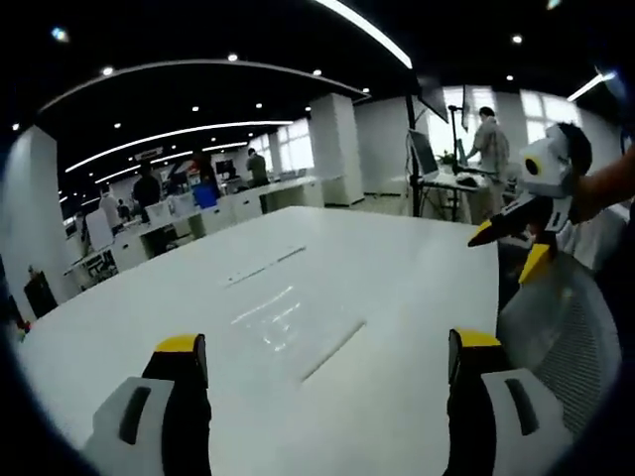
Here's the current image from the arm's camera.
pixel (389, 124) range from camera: 432.0 centimeters.
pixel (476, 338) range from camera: 7.8 centimeters.
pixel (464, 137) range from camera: 311.0 centimeters.
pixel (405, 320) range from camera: 33.1 centimeters.
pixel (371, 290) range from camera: 43.4 centimeters.
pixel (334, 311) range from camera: 38.6 centimeters.
